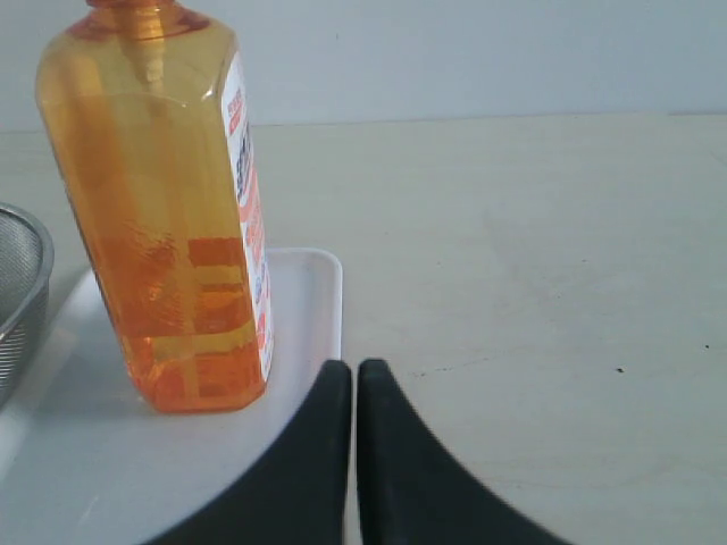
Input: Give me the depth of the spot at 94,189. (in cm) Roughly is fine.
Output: 23 centimetres
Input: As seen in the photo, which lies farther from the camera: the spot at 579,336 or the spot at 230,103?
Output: the spot at 579,336
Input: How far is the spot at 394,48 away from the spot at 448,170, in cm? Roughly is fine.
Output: 16 centimetres
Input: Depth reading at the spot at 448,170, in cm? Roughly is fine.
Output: 57 centimetres
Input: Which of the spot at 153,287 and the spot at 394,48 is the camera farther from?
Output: the spot at 394,48
